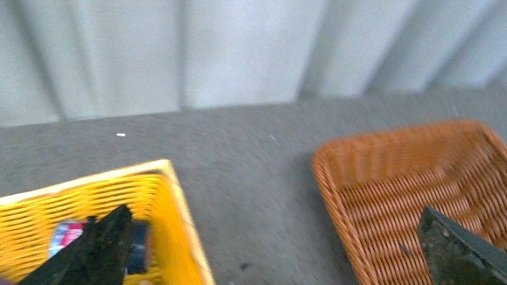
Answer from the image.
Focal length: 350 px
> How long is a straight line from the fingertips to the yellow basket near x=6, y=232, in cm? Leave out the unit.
29.3
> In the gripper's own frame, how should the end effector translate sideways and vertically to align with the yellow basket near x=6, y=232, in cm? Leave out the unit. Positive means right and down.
(-21.1, 14.0)
